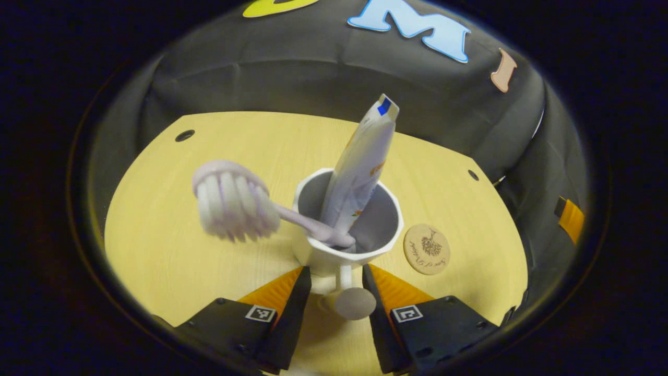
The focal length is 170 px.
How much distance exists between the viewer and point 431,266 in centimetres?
19.1

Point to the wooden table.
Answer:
(167, 251)

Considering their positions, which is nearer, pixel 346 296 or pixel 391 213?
pixel 346 296

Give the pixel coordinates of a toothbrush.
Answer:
(235, 201)

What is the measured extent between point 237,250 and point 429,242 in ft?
0.88

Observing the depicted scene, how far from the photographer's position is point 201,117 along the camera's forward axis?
36.2 cm

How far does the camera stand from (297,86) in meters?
0.39

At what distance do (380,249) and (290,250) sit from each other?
0.12 meters

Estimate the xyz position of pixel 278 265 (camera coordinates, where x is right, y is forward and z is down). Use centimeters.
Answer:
(-6.1, 16.0, 9.2)

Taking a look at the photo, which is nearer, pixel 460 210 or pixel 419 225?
pixel 419 225

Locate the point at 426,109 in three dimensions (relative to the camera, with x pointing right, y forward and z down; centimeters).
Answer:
(31.0, 43.3, -31.1)

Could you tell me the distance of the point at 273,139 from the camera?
327mm

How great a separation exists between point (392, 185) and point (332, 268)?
22.6 cm

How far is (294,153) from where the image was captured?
0.30 meters

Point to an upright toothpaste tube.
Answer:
(360, 162)

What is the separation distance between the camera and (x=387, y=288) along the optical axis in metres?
0.10

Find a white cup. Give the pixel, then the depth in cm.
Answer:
[318,256], 10.6 cm

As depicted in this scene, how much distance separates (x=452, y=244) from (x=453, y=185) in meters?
0.22

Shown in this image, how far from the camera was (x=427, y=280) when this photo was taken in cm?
17.6

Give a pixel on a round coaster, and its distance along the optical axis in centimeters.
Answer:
(427,249), 21.0 centimeters

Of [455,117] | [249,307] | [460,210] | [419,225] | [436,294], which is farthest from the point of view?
[455,117]

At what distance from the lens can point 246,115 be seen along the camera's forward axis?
393mm
